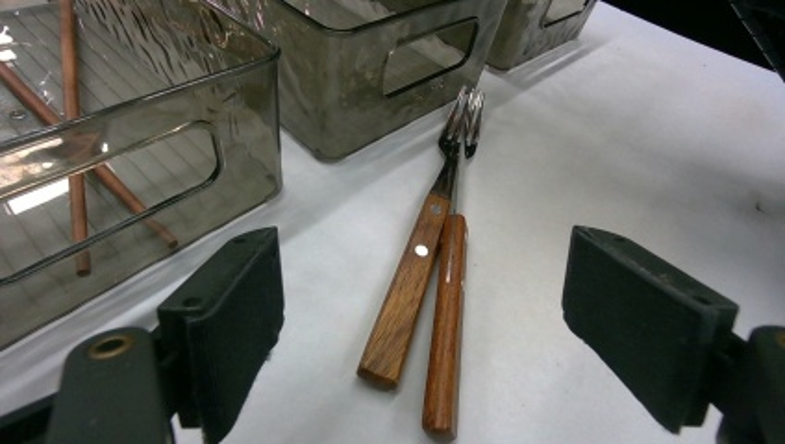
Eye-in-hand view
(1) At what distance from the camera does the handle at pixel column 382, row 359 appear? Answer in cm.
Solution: about 15.0 cm
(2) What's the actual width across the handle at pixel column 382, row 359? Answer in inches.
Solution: about 0.6 in
